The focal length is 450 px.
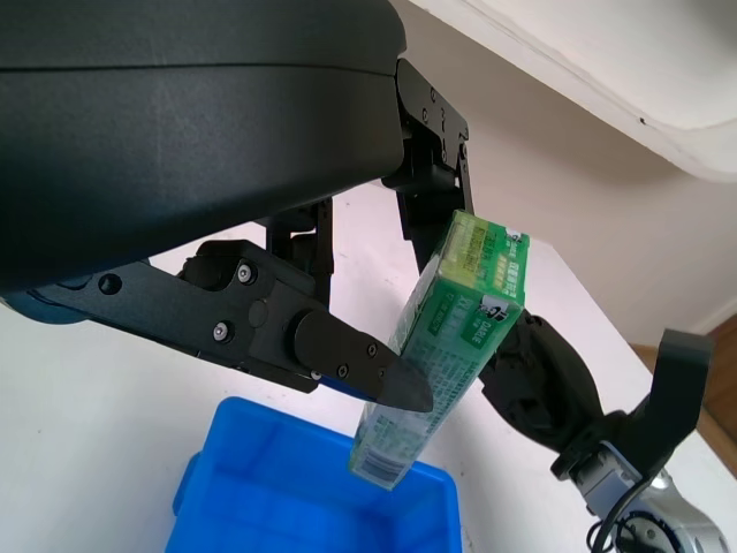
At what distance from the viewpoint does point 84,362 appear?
0.299 metres

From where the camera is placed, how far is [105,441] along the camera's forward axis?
0.897ft

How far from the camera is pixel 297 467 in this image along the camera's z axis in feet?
0.980

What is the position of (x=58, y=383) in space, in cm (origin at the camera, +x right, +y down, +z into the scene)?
(-19.5, 7.0, 28.3)

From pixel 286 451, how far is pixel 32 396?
15.8 centimetres

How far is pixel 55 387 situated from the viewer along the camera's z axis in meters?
0.281

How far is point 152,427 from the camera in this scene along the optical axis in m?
0.290

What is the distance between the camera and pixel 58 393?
10.99 inches

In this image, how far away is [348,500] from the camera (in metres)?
0.316

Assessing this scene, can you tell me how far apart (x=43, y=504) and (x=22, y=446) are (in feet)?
0.117

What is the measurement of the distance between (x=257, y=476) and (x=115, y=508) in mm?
84

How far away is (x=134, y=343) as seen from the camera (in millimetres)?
322

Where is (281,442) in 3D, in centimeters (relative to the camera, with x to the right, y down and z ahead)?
(-5.4, 10.8, 28.5)

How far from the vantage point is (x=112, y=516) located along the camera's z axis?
0.254m

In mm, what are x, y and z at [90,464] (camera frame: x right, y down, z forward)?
(-163, 114, 264)
